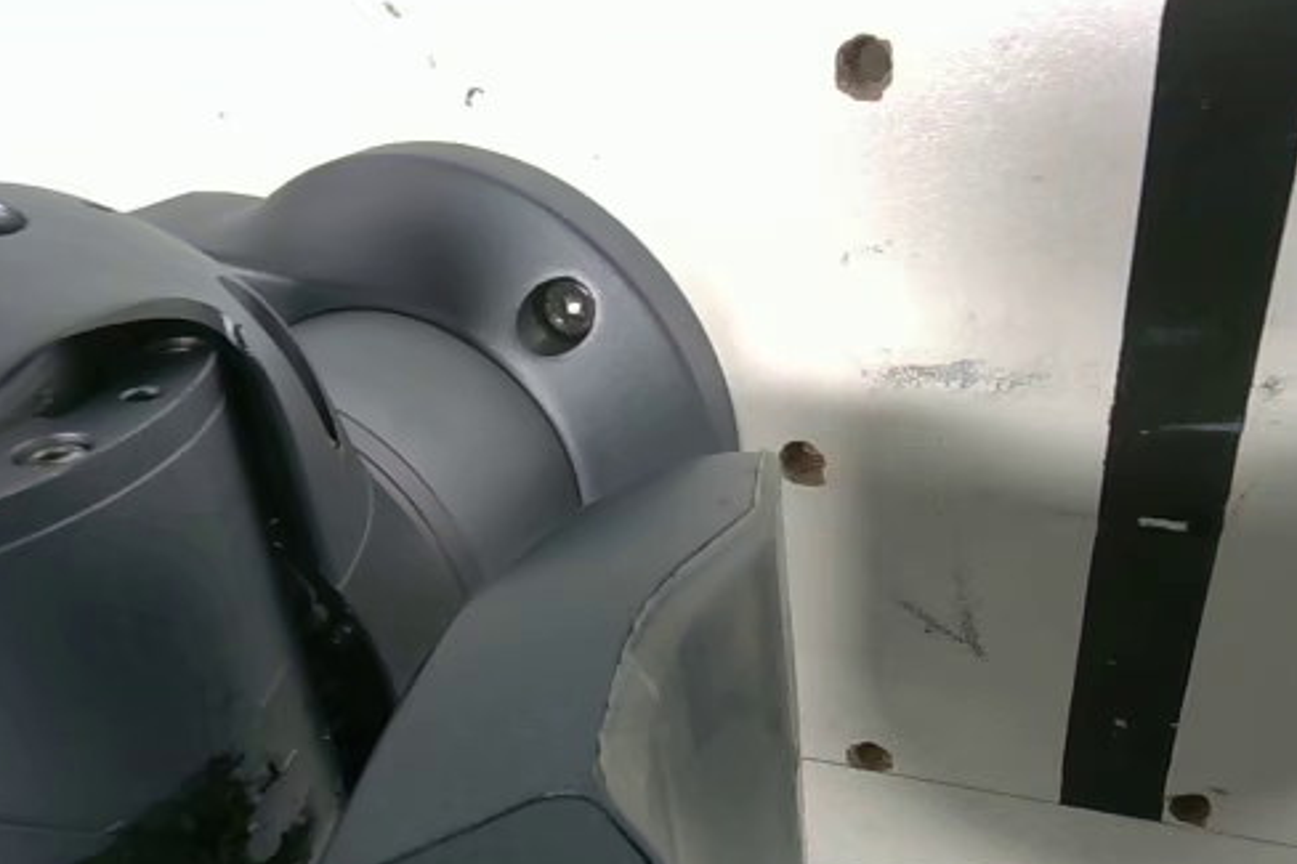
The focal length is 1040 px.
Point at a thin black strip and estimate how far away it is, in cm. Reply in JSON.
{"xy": [1239, 38], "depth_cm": 13.5}
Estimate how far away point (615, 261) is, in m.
0.17
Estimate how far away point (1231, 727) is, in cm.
19.2
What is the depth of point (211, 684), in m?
0.10
